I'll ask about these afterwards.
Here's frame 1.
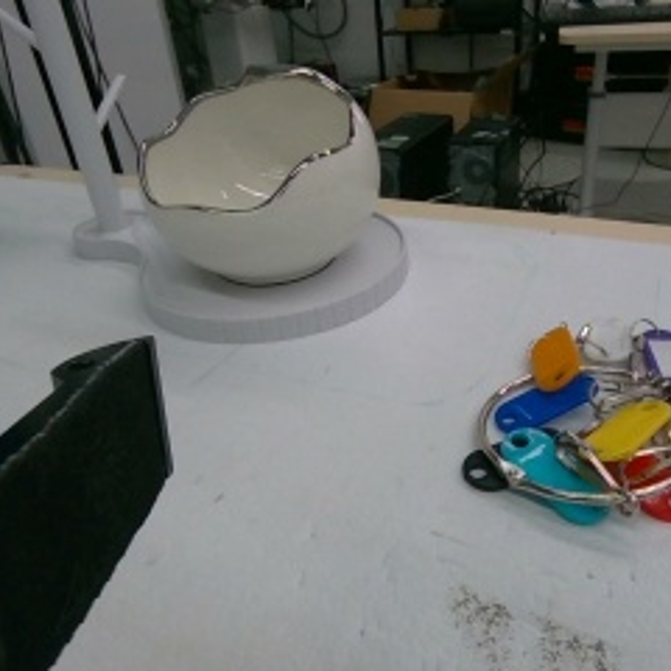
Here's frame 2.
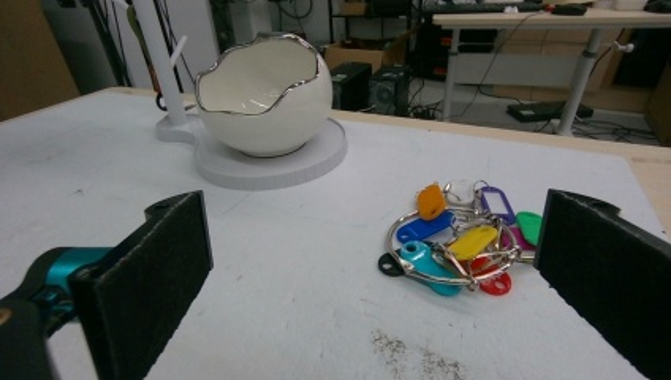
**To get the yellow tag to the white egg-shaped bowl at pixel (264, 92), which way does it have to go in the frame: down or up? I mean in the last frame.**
up

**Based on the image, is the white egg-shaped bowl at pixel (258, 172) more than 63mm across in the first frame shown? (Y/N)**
Y

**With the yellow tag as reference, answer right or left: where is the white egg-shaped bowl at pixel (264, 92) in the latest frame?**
left

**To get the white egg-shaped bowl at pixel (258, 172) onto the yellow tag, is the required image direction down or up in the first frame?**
down

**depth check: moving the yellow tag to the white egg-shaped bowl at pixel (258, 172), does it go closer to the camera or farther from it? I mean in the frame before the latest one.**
farther

